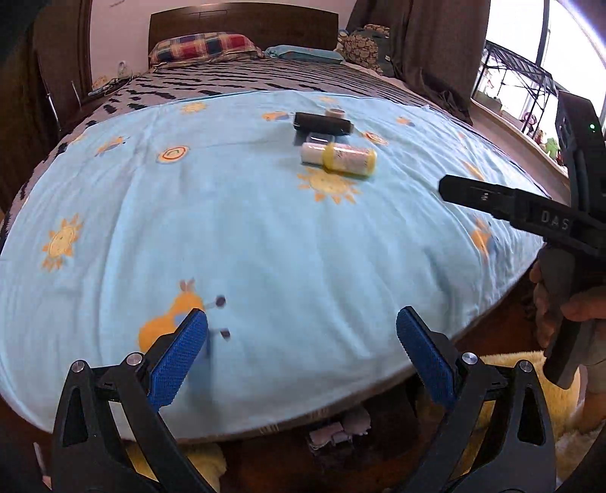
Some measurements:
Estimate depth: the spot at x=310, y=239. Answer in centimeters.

16.7 centimeters

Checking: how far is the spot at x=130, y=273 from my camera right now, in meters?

0.128 meters

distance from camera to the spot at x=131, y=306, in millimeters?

114 millimeters

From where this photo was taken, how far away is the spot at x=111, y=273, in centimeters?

12.4 centimeters

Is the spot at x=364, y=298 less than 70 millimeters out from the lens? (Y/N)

N

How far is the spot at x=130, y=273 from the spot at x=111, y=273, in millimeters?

19 millimeters

